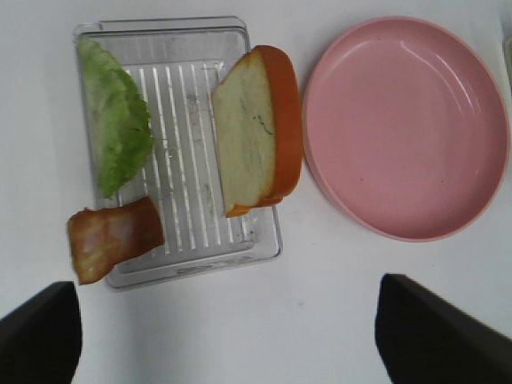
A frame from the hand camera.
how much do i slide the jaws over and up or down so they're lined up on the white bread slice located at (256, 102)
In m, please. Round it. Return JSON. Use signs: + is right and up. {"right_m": 0.02, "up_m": 0.03}
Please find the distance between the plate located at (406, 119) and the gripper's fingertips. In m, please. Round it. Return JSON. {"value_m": 0.37}
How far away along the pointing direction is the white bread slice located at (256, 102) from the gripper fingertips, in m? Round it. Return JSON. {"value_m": 0.18}
